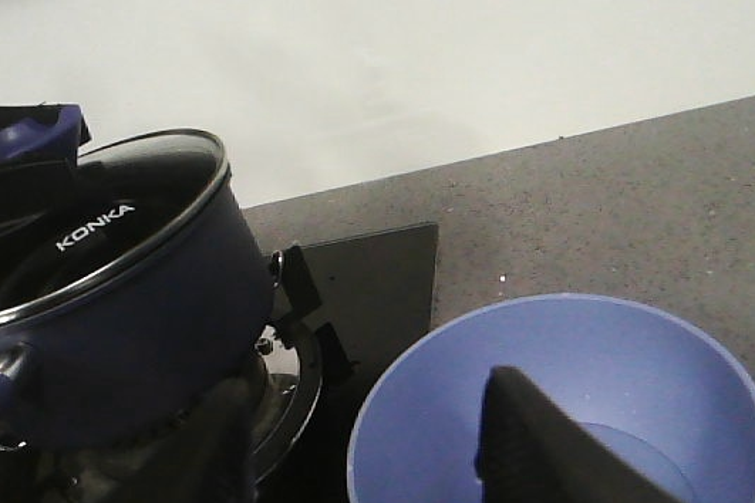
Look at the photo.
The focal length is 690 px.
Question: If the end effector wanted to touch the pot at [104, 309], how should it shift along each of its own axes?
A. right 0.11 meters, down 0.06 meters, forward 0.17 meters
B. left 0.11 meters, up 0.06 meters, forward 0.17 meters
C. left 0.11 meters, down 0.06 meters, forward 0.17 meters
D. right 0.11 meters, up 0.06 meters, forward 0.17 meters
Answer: C.

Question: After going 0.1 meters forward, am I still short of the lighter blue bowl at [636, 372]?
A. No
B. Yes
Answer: B.

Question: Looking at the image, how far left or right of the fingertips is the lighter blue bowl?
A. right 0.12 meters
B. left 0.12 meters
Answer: A.

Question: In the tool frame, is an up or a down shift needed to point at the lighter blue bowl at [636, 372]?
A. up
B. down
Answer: B.

